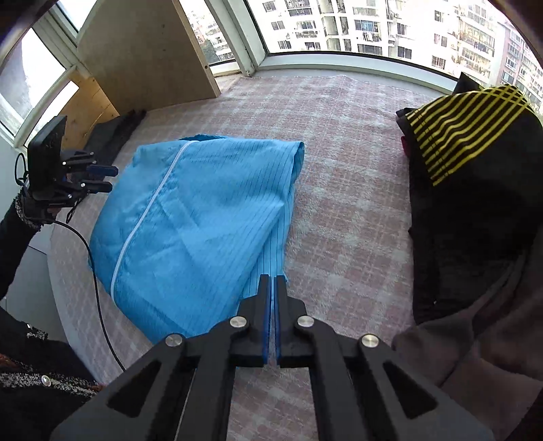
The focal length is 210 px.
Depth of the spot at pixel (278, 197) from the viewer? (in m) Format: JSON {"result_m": 0.180}
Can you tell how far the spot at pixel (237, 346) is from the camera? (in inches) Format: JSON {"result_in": 2.8}
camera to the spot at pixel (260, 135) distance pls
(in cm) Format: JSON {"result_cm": 26.6}
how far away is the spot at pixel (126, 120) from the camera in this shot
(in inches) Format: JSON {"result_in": 16.8}
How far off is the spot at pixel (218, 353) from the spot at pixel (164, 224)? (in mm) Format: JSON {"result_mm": 166}
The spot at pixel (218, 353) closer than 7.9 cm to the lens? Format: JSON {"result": true}
